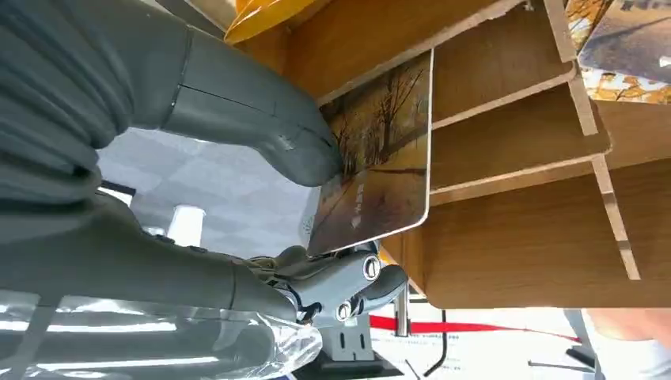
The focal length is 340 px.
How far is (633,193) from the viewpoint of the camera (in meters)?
0.15

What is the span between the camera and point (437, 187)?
139 millimetres

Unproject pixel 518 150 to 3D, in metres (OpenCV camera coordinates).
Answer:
(0.064, -0.015, 0.119)

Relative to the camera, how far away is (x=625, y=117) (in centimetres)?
14.2

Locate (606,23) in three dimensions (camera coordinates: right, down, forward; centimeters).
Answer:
(9.1, -5.7, 11.4)

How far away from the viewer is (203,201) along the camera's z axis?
2596 mm

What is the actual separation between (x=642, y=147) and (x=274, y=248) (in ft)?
11.54

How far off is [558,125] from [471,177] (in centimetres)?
3.2

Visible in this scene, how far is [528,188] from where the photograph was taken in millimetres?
185

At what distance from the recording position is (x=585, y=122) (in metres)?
0.10

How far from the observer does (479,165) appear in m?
0.13

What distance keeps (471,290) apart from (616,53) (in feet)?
0.41

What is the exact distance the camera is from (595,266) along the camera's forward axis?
0.15 m

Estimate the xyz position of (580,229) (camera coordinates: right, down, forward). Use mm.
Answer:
(116, 17, 161)

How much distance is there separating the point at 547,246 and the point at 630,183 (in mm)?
45

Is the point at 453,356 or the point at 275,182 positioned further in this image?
the point at 453,356

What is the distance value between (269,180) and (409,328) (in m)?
1.19

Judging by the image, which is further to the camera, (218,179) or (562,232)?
(218,179)

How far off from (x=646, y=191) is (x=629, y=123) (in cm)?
3.2

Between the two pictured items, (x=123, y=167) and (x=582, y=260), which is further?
(x=123, y=167)

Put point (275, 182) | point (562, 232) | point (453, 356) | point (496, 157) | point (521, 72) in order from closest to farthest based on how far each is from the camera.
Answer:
point (521, 72)
point (496, 157)
point (562, 232)
point (275, 182)
point (453, 356)

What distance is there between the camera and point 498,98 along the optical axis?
3.89 inches

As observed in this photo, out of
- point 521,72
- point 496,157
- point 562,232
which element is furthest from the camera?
point 562,232
